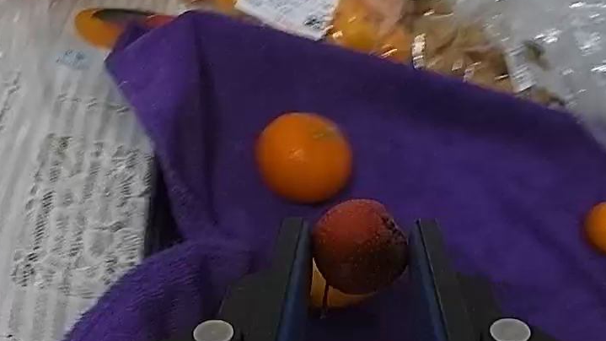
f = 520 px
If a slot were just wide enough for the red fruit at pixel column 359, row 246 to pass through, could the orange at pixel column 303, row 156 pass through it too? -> No
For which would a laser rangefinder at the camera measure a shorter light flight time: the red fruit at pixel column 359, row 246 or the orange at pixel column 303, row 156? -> The red fruit
